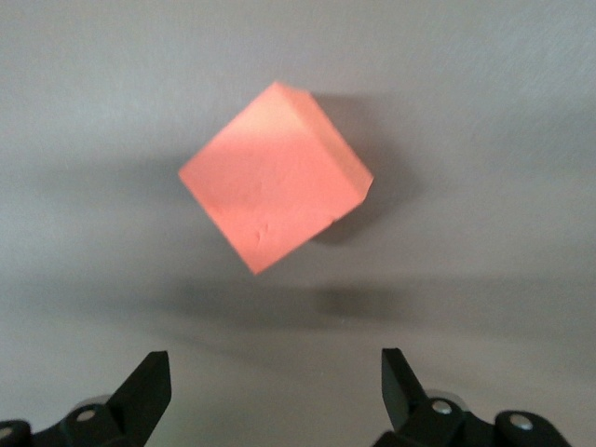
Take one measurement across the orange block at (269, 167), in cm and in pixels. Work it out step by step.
True size ≈ 5.8 cm
Opposite edges: (233, 120), (319, 231)
Size in pixels = √((319 - 233)² + (231 - 120)²) = 140 px
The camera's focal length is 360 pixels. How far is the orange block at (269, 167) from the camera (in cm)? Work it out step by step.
Depth = focal length × true size / size in pixels = 360 × 5.8 / 140 = 14.9 cm
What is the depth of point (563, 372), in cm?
20.2
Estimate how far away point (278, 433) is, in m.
0.270
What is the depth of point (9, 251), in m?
0.302
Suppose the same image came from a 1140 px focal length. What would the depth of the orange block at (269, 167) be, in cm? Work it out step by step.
Depth = focal length × true size / size in pixels = 1140 × 5.8 / 140 = 47.2 cm
